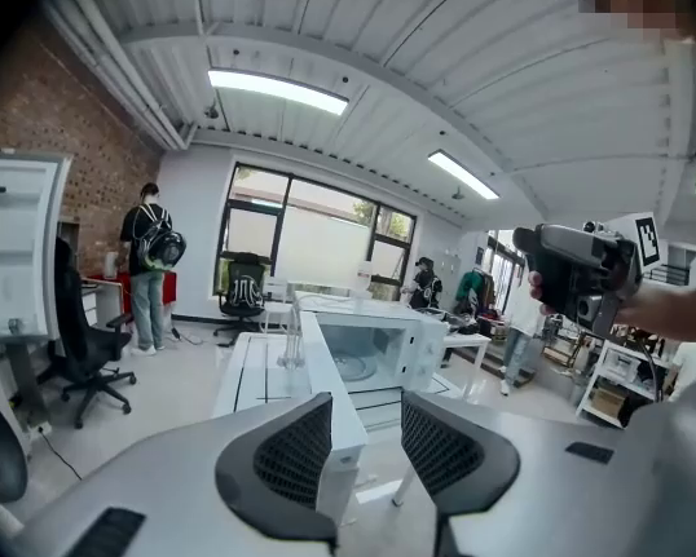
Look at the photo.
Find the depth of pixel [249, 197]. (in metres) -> About 3.074 metres.
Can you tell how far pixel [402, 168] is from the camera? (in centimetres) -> It's roughly 291.4 centimetres from the lens.
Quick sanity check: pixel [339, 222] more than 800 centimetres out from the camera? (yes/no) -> No
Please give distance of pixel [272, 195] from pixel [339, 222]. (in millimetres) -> Somewhere around 1281 millimetres.
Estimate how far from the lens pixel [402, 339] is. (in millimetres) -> Somewhere near 568 millimetres.
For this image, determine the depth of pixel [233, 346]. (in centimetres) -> About 230.9 centimetres from the camera.
